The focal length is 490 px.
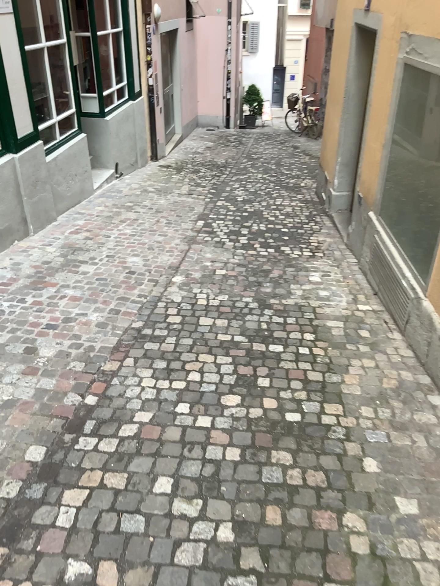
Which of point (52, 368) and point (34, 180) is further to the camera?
point (34, 180)

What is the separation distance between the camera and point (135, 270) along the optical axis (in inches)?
162

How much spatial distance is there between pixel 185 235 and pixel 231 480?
122 inches

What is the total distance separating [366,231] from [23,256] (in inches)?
119

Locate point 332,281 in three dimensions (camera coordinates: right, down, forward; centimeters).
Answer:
(95, -4, 407)

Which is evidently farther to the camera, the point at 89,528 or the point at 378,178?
the point at 378,178

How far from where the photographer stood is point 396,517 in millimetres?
1918

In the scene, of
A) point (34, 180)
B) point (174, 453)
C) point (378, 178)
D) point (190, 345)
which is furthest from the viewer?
point (34, 180)

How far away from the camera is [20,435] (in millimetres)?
2287

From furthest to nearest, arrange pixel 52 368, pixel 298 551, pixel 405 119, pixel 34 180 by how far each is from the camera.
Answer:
1. pixel 34 180
2. pixel 405 119
3. pixel 52 368
4. pixel 298 551

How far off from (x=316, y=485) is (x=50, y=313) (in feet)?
7.06

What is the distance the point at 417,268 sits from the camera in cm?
316

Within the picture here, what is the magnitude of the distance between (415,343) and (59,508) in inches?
89.5

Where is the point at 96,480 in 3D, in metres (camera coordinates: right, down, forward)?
(-0.52, 0.82, 2.05)

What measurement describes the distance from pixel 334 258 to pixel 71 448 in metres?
3.07

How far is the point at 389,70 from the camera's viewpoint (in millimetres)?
3748

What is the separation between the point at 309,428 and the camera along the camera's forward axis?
2.39 m

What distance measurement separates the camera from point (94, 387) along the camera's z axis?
2660 millimetres

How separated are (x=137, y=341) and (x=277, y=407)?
41.3 inches

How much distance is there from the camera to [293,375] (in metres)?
2.81

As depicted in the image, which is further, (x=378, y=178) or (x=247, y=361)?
(x=378, y=178)

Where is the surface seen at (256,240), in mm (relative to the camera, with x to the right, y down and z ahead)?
(375, -462, 4859)

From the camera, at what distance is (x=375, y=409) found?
254cm
